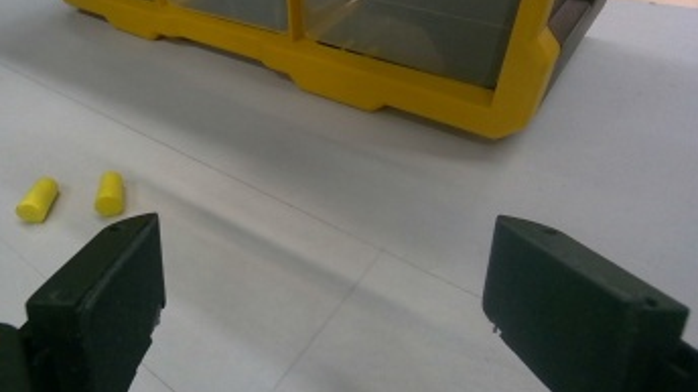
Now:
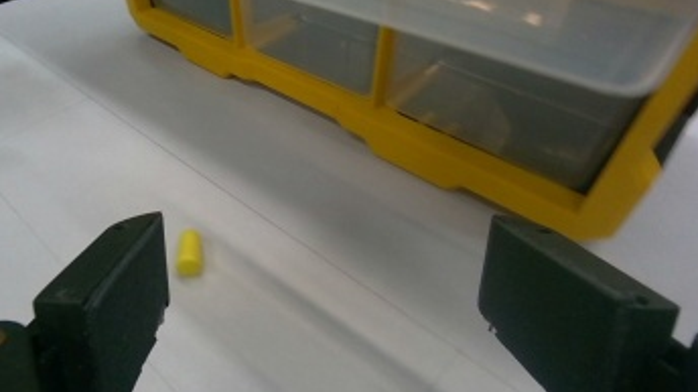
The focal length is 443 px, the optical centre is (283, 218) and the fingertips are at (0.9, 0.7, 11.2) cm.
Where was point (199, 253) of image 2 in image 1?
[120, 192]
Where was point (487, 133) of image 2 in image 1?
[406, 50]
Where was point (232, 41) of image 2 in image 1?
[154, 0]
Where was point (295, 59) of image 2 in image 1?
[217, 9]
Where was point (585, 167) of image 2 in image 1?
[491, 66]
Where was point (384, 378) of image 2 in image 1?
[308, 284]
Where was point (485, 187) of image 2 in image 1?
[406, 100]
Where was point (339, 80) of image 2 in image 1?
[260, 21]
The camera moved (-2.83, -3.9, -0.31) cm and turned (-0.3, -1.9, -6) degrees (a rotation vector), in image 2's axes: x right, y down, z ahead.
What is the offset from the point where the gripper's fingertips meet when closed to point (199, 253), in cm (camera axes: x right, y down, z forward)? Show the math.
In image 1: (120, 192)
Lens distortion: small
Corrected for the turn = (120, 192) rotated by (0.3, 1.9, 6) degrees = (140, 174)
Shift in y = 174 - 253 = -79 px
Pixels from centre = 174 - 218 = -44 px
Depth = (focal length * move down - pixels from centre * move ahead) / shift = (443 * (-3.9) - (-44) * (-0.31)) / (-79) = (-1727.7 - 13.64) / (-79) = -1741.34 / (-79) = 22.0 cm
Right of the camera = (x - centre x) * depth / focal length = (199 - 283) * 22.0 / 443 = -4.2 cm
Down from the camera = (y - centre y) * depth / focal length = (253 - 218) * 22.0 / 443 = 1.7 cm
From the fingertips = (right, down, depth) - fingertips = (-4.2, 1.7, 22.0) - (0.9, 0.7, 11.2) = (-5.1, 1.0, 10.8) cm
Between the fingers? no
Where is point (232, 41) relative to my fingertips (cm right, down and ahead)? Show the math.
In image 1: (154, 0)
Lens distortion: small
Corrected for the turn = (154, 0) rotated by (0.3, 1.9, 6) degrees = (193, -13)
Shift in y = -13 - 41 = -54 px
Pixels from centre = -13 - 218 = -231 px
Depth = (focal length * move down - pixels from centre * move ahead) / shift = (443 * (-3.9) - (-231) * (-0.31)) / (-54) = (-1727.7 - 71.61) / (-54) = -1799.31 / (-54) = 33.3 cm
Right of the camera = (x - centre x) * depth / focal length = (232 - 283) * 33.3 / 443 = -3.8 cm
Down from the camera = (y - centre y) * depth / focal length = (41 - 218) * 33.3 / 443 = -13.3 cm
From the fingertips = (right, down, depth) - fingertips = (-3.8, -13.3, 33.3) - (0.9, 0.7, 11.2) = (-4.7, -14.0, 22.1) cm
Between the fingers? no
